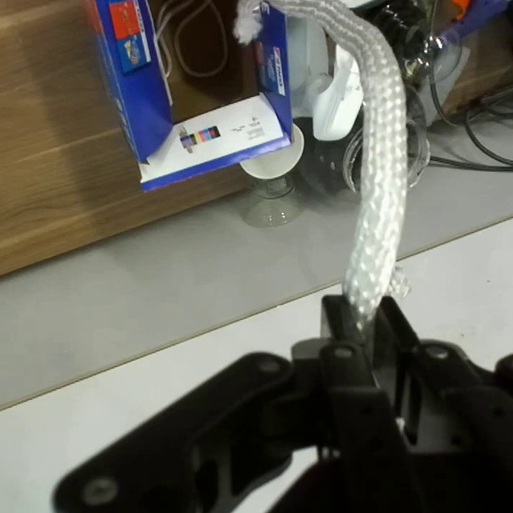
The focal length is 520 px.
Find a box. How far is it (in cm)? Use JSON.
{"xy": [201, 122], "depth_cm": 55.2}
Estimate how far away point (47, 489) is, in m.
0.541
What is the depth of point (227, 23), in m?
0.670
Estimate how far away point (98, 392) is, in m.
0.626
